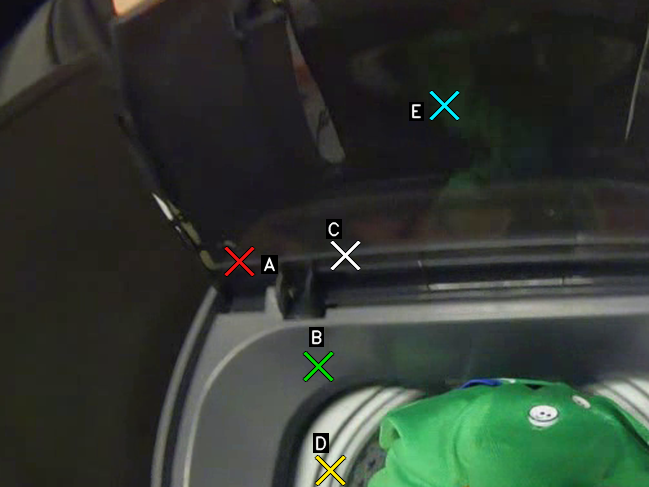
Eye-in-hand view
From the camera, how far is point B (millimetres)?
253 millimetres
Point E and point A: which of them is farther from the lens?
Point A
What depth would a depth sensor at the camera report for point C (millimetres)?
240 millimetres
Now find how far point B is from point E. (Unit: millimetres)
182 millimetres
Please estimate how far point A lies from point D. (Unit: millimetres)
161 millimetres
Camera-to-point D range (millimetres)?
238 millimetres
